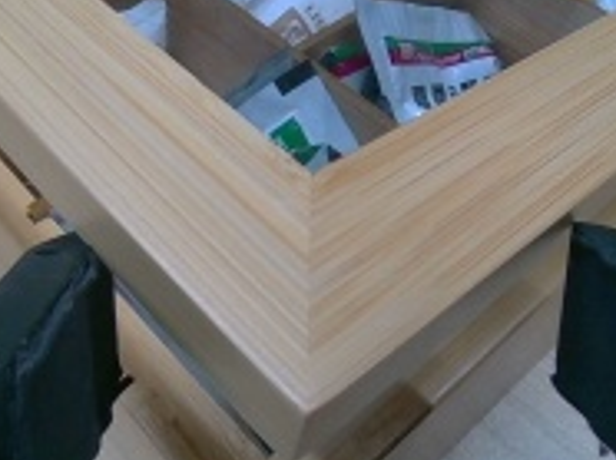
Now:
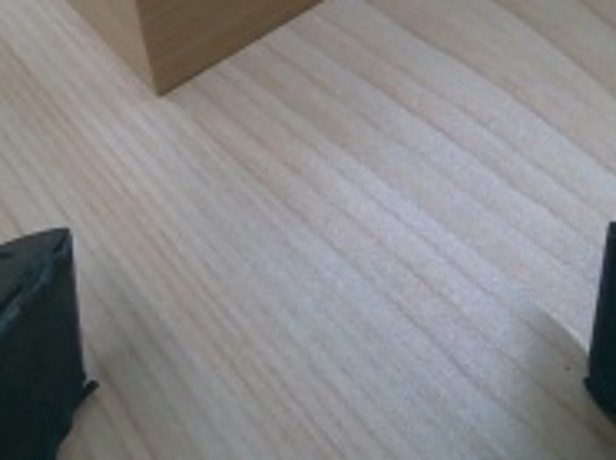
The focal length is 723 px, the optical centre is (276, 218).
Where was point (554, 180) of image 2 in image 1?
out of view
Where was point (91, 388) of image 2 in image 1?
on the gripper
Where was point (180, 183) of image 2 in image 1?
out of view
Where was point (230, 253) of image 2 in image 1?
out of view
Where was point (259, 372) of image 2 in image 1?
out of view
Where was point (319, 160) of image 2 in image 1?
out of view
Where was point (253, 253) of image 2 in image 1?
out of view
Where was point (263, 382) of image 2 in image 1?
out of view
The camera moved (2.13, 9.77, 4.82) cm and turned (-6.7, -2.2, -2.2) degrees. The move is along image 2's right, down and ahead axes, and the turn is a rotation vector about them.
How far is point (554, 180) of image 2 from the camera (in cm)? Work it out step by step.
Match in image 1: out of view, so can't triangulate
Depth: about 11.9 cm
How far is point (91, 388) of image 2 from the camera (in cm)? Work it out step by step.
Match in image 1: it moves with the camera, so can't triangulate
Depth: about 10.1 cm
